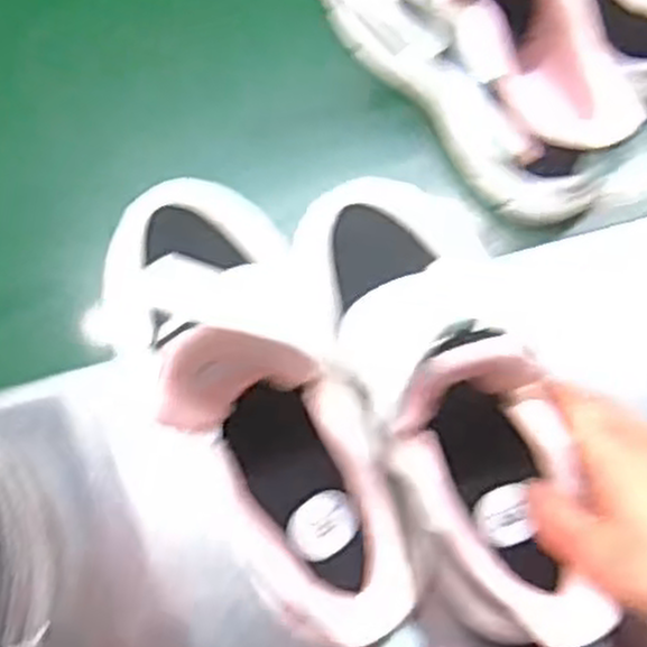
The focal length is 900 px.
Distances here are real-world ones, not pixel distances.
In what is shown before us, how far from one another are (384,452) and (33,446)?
0.661 feet

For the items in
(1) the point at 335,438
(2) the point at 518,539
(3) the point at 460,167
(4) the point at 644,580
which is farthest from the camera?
(3) the point at 460,167

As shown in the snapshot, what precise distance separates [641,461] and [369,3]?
0.289 meters

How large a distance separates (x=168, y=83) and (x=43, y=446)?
219 mm

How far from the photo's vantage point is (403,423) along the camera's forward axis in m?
0.336

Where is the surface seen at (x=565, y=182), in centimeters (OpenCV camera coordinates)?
(12.8, -7.5, 46.1)

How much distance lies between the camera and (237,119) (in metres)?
0.538

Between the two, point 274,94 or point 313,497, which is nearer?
point 313,497

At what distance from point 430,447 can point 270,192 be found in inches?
9.08

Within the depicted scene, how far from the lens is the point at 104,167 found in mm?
537

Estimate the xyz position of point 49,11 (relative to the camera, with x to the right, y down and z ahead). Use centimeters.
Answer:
(-15.5, -17.9, 53.3)

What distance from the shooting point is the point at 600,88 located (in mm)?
424

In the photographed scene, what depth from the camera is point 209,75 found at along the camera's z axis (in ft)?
1.768

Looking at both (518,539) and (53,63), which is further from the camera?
(53,63)

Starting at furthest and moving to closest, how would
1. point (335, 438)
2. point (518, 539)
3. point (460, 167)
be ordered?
point (460, 167)
point (518, 539)
point (335, 438)

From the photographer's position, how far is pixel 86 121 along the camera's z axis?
21.15 inches

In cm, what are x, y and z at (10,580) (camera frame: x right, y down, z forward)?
(-13.5, 11.2, 41.3)

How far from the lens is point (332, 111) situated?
1.739 ft

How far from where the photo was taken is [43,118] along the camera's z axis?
535mm

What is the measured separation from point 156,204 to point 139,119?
120 millimetres

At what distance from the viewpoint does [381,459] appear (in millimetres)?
365

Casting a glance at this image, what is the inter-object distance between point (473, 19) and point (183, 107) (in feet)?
0.635

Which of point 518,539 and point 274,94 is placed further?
point 274,94
